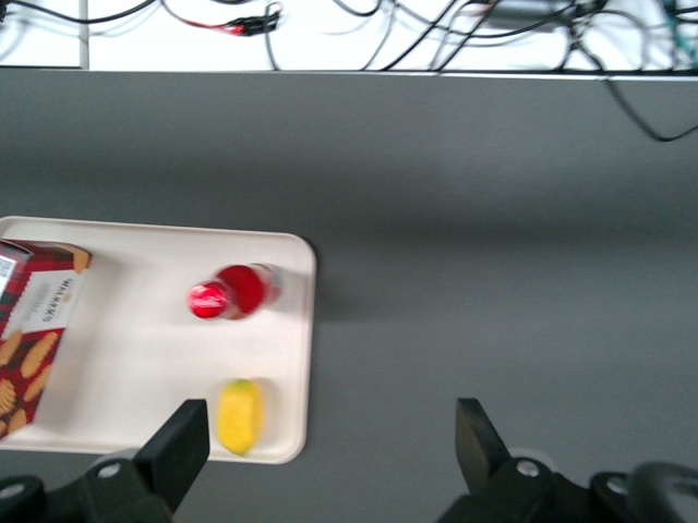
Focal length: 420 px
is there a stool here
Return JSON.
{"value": false}

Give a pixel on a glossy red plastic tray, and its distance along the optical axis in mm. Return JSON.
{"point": null, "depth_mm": null}

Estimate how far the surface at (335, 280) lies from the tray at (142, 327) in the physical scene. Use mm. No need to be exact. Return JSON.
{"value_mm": 233}

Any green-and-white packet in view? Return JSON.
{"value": false}

